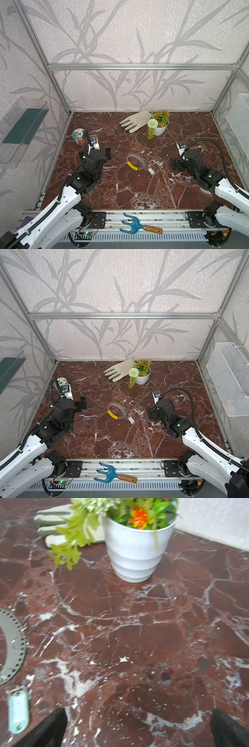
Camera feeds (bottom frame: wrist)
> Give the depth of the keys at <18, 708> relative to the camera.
about 7.7 inches
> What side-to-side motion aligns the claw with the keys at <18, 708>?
6.1 inches left
